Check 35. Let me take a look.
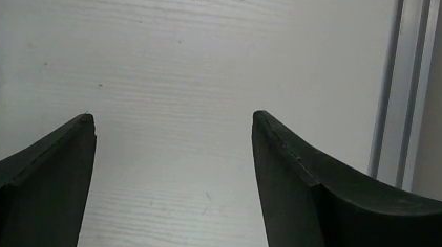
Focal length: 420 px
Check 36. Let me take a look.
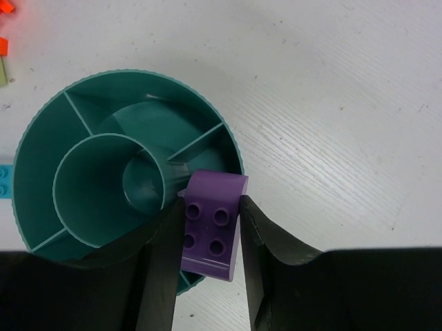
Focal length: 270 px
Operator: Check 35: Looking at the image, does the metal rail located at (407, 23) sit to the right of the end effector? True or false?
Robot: true
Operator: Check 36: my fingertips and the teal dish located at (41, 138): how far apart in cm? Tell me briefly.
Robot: Around 13.2 cm to the teal dish located at (41, 138).
